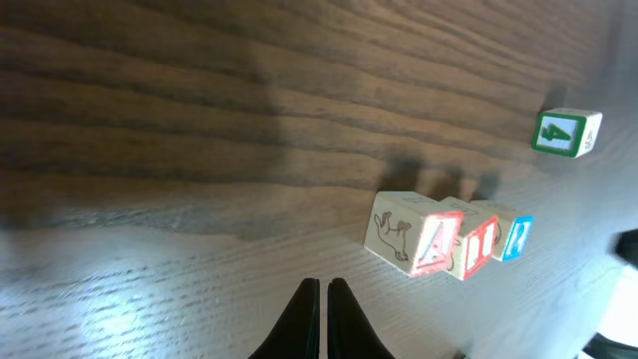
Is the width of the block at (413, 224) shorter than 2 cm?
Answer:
No
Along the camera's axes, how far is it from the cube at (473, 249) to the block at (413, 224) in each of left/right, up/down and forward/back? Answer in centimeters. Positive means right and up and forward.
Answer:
(-3.9, 1.7, -2.8)
